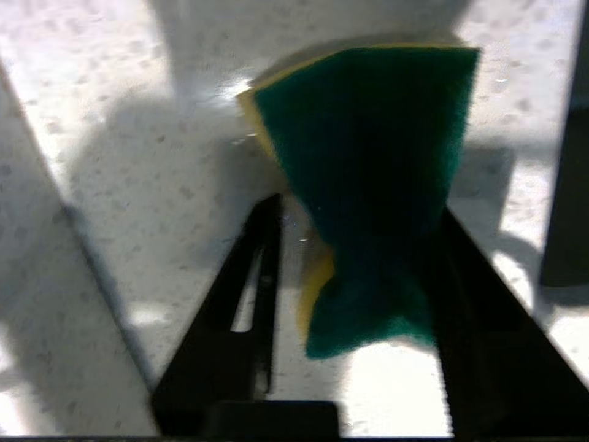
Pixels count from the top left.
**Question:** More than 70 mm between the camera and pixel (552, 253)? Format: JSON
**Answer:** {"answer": true}

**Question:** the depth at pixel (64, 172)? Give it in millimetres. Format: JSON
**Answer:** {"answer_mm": 136}

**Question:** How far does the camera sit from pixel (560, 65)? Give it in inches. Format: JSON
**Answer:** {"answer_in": 4.5}

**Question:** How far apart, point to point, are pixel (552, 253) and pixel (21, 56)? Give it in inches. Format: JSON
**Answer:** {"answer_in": 7.3}

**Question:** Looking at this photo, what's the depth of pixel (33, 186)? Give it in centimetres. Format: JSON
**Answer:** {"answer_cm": 13.3}

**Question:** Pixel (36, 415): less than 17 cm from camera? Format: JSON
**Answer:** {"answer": true}

